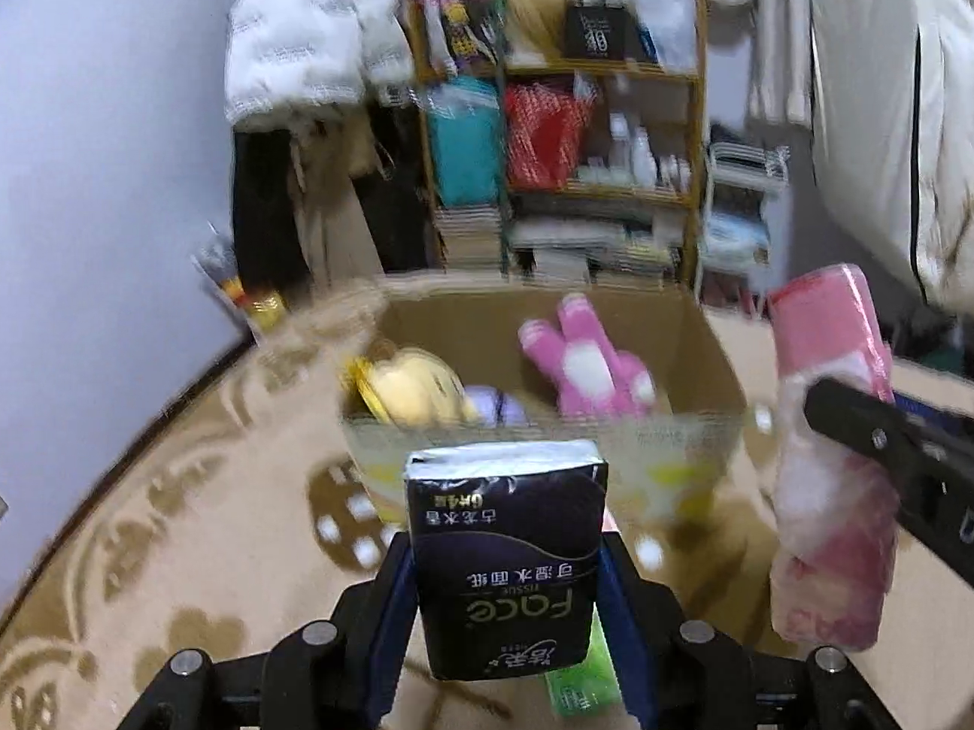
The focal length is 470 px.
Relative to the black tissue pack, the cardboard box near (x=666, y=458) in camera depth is farther.
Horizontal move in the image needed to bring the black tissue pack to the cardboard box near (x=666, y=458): right.
